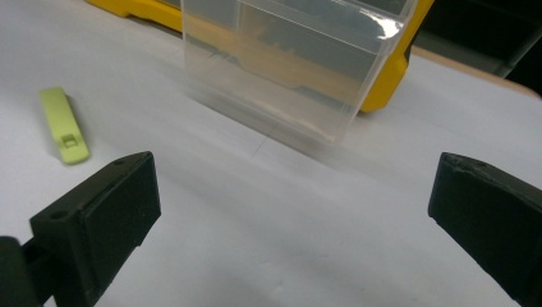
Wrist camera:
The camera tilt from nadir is 44°.
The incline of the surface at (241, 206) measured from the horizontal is 0°.
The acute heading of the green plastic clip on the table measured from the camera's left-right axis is 53°.
